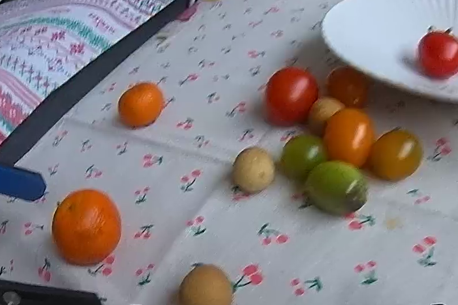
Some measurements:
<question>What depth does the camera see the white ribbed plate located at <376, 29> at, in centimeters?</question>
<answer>33.1 cm.</answer>
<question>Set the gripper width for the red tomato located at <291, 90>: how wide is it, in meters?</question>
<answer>0.036 m.</answer>
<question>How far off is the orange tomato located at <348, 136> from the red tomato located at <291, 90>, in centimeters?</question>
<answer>5.9 cm.</answer>
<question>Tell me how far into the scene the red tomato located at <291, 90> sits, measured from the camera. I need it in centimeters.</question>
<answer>27.4 cm.</answer>
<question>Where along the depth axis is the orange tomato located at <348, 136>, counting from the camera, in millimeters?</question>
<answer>242 mm.</answer>
